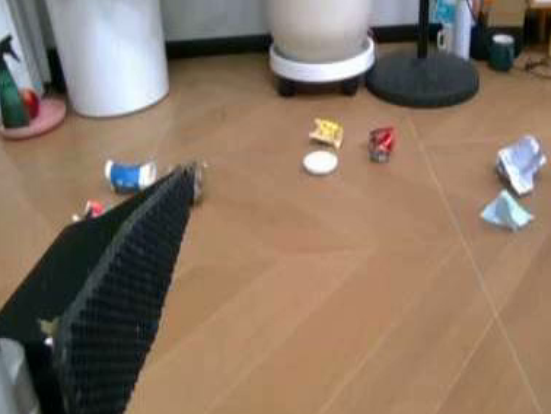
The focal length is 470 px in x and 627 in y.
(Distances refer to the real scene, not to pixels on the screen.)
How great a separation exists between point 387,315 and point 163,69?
122.3 cm

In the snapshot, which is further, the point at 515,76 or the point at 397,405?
the point at 515,76

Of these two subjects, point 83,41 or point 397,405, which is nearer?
point 397,405

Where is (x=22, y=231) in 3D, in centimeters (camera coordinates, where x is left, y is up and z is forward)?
(60.7, -4.1, 123.1)

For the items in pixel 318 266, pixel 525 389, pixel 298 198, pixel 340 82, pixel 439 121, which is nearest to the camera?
pixel 525 389

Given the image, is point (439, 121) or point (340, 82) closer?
point (439, 121)

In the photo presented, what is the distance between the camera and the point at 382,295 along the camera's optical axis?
36.35 inches

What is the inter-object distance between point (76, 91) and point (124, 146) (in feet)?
1.019

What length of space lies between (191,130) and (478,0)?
1190 millimetres

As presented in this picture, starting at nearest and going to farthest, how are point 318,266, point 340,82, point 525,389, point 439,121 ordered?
1. point 525,389
2. point 318,266
3. point 439,121
4. point 340,82

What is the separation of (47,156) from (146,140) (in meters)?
0.286

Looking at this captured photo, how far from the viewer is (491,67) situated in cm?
173.3

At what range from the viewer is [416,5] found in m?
2.010

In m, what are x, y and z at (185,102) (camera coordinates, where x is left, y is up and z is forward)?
(0.317, 0.286, 1.743)

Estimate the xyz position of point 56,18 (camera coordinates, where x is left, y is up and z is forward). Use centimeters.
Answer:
(70.7, 46.5, 161.2)

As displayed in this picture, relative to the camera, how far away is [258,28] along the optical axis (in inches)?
81.86

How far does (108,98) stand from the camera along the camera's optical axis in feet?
5.486

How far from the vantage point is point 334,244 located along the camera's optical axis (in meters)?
1.054

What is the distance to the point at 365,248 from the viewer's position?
1030 millimetres

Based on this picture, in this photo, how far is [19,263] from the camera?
3.703ft

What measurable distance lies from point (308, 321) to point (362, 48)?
986 millimetres

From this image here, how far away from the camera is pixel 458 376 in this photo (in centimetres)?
76.1

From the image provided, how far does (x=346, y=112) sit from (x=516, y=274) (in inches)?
30.55
